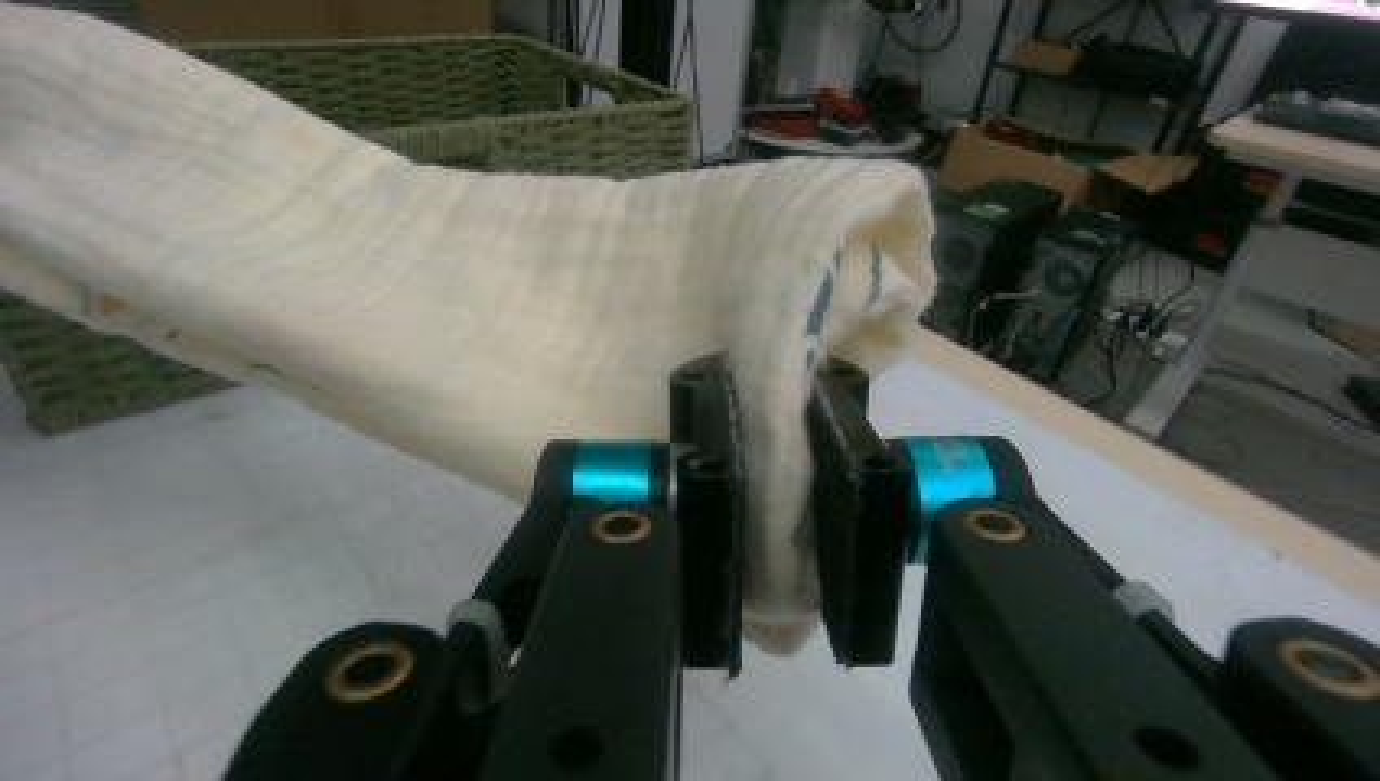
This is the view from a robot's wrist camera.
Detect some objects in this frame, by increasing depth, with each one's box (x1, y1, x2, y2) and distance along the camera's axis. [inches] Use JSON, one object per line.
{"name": "white desk", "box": [0, 335, 1380, 781], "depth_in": 10.6}
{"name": "green woven basket", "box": [0, 36, 690, 433], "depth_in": 24.7}
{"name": "black keyboard", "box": [1253, 94, 1380, 146], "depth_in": 47.0}
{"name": "white desk", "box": [1126, 114, 1380, 436], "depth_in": 56.5}
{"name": "black computer tower", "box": [993, 208, 1133, 384], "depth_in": 61.8}
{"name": "black computer tower", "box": [921, 179, 1061, 348], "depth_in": 62.0}
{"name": "cardboard box", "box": [937, 120, 1198, 212], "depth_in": 89.1}
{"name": "cardboard box", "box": [1009, 39, 1081, 78], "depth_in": 107.8}

